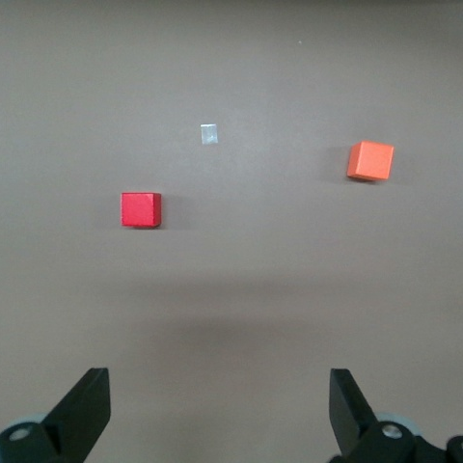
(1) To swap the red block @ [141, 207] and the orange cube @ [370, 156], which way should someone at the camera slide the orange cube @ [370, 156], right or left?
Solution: left
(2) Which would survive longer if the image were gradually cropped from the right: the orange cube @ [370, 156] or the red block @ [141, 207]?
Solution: the red block
